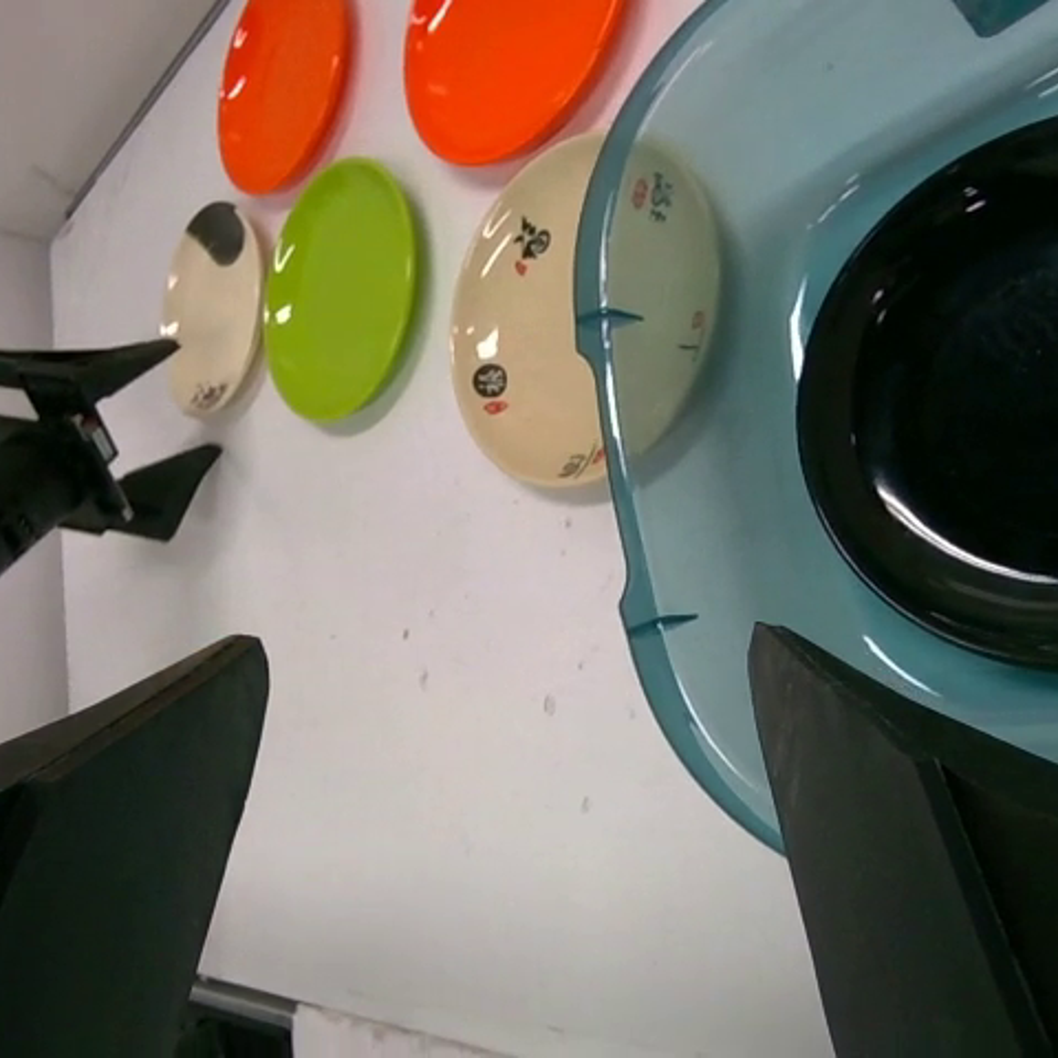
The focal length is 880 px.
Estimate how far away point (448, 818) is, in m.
0.440
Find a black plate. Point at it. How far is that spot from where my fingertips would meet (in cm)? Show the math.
Where the fingertips would meet: at (506, 648), depth ≈ 14.9 cm
Black plate: at (1030, 375), depth ≈ 23.8 cm
Forward = object depth - fingertip depth = 23.8 - 14.9 = 8.9 cm
Right of the fingertips ≈ 14.1 cm
Down from the fingertips ≈ -6.3 cm
Distance = √(forward² + right² + down²) = √(8.9² + 14.1² + (-6.3)²) = 17.8 cm
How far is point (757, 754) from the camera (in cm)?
23.9
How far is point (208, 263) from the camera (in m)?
0.637
